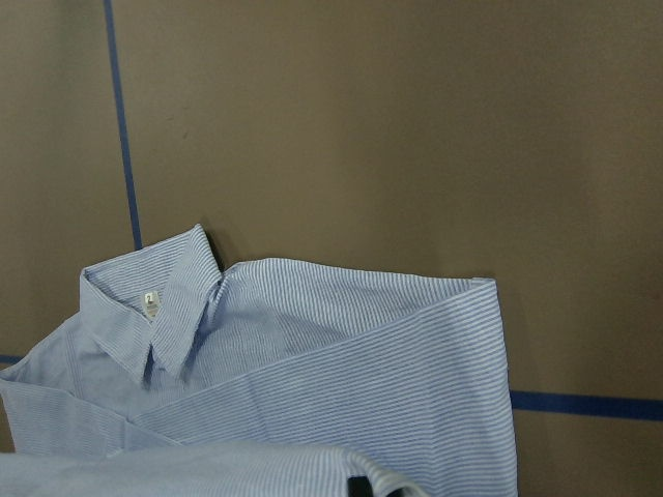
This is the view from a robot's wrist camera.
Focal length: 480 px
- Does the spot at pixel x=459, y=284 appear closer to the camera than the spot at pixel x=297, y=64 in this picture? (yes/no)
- yes
